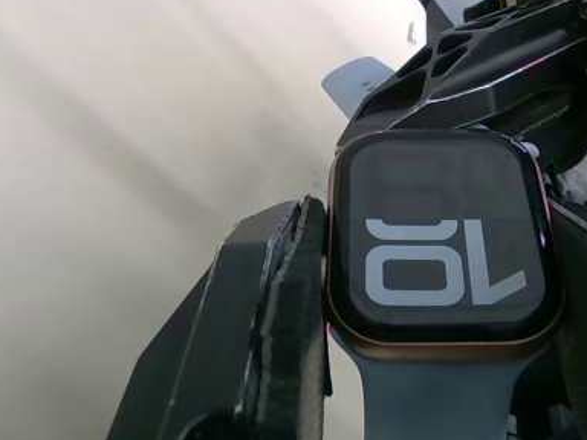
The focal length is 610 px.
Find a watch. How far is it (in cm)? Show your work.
Pixel: (441, 257)
Endpoints: (337, 337), (548, 337)
Apparent span = 548 - 337 = 211 px
True span ~ 2.8 cm
Depth = focal length * true span / apparent span = 610 * 2.8 / 211 = 8.1 cm
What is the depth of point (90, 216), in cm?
18.3
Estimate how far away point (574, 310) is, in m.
0.084
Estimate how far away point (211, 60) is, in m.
0.287
